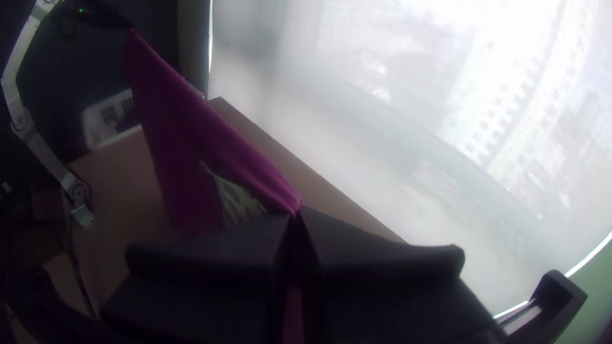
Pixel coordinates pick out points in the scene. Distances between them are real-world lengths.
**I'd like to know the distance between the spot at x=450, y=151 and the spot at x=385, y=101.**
The Euclidean distance from the spot at x=450, y=151 to the spot at x=385, y=101 measures 230 millimetres.

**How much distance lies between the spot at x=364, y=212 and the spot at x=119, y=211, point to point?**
The distance of the spot at x=364, y=212 from the spot at x=119, y=211 is about 695 millimetres.

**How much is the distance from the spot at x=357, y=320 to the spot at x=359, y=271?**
The direct distance between the spot at x=357, y=320 and the spot at x=359, y=271 works out to 9 millimetres.

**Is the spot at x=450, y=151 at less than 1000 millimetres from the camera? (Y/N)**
Y

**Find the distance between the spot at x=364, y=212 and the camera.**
The distance from the camera to the spot at x=364, y=212 is 673 millimetres.

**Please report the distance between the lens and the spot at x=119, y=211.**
The depth of the spot at x=119, y=211 is 505 millimetres.

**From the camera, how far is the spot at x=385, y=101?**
The spot at x=385, y=101 has a depth from the camera of 626 millimetres.

